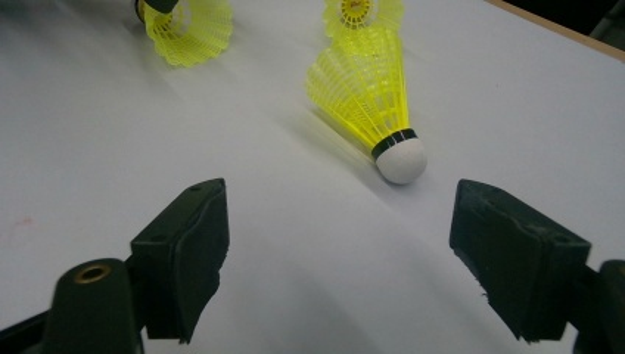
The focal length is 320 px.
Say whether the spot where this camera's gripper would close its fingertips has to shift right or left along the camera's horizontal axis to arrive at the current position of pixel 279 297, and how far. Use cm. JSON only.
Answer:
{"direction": "left", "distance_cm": 2.3}

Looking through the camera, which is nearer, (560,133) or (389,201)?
(389,201)

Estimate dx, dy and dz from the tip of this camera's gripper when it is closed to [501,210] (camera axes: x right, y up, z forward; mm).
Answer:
(37, -1, -36)

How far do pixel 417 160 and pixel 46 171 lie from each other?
19.0 centimetres

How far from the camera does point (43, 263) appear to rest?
132mm

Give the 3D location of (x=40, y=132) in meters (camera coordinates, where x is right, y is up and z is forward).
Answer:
(-0.151, 0.025, 0.177)

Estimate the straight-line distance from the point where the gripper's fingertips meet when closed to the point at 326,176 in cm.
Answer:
6.8

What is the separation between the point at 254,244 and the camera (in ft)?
0.49

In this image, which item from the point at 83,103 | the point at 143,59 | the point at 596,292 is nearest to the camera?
the point at 596,292

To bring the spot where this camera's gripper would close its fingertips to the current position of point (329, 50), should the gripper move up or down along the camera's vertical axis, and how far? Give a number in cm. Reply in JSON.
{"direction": "up", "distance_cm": 7.7}

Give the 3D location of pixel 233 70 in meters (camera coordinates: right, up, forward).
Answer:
(-0.058, 0.079, 0.237)

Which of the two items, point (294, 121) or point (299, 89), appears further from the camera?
point (299, 89)

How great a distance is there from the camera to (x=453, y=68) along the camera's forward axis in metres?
0.28

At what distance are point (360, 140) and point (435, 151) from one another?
5.4 centimetres

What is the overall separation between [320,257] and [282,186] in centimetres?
4.5

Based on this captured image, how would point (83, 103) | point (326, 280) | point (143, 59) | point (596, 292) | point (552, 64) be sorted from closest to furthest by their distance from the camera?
point (596, 292)
point (326, 280)
point (83, 103)
point (143, 59)
point (552, 64)

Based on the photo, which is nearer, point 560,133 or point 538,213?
point 538,213

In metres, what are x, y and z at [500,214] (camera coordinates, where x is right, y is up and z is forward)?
(0.045, -0.009, 0.076)

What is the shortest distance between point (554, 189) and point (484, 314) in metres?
0.11

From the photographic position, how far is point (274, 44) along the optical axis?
0.873 ft

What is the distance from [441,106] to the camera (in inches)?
9.34

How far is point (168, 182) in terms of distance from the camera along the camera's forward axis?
166mm

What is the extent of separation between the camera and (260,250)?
0.482ft

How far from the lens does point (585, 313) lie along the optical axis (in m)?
0.06

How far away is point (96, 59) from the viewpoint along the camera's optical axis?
22.6cm

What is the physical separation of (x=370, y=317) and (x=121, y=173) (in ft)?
0.46

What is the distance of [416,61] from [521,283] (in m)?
0.24
